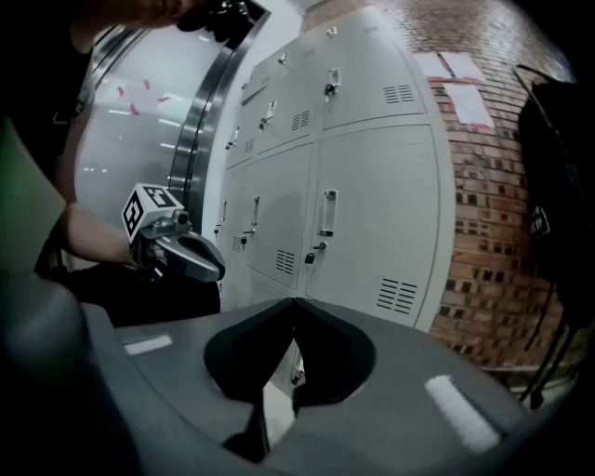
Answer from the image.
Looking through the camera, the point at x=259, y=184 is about 49.4 centimeters away.
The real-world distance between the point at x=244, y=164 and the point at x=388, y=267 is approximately 66.4 centimeters.
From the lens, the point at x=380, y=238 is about 26.2 centimeters away.
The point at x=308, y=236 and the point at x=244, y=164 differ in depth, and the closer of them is the point at x=308, y=236.
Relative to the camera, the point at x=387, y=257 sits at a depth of 25.4 centimeters.
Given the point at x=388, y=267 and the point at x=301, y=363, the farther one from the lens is the point at x=301, y=363.
